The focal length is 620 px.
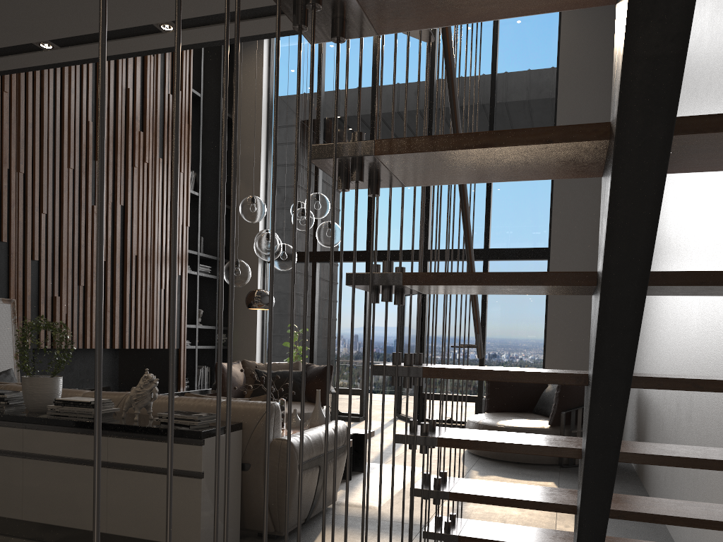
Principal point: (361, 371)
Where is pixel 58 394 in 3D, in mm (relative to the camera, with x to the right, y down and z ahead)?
(-1773, 132, 3613)

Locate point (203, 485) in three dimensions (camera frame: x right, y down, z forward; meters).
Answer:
(-0.79, 0.57, 3.10)

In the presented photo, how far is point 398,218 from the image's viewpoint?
29.6 feet

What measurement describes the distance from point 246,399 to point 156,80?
5.46 metres

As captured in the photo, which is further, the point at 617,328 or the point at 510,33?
the point at 510,33

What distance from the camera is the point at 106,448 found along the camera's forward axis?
3255 mm

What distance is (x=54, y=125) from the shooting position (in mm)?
6004

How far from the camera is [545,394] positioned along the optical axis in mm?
6885

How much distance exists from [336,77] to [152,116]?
23.6 feet

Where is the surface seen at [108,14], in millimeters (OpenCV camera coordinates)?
(-1173, -1656, 2864)

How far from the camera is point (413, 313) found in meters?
9.26

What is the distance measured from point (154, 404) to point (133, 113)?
191 inches

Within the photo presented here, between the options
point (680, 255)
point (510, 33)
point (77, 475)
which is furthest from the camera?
point (510, 33)

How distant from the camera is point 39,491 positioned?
3408mm

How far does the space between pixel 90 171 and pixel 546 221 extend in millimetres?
5672

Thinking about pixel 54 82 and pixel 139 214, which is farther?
pixel 139 214

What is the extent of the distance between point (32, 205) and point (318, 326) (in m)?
4.50

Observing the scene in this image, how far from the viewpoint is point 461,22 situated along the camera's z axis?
1.10 meters

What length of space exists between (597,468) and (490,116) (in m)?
7.97

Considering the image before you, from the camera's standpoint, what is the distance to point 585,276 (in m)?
1.28

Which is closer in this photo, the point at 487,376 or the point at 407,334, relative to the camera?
the point at 487,376

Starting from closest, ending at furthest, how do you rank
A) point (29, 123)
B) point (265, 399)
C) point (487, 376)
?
1. point (487, 376)
2. point (265, 399)
3. point (29, 123)

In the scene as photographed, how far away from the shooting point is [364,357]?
9153 mm
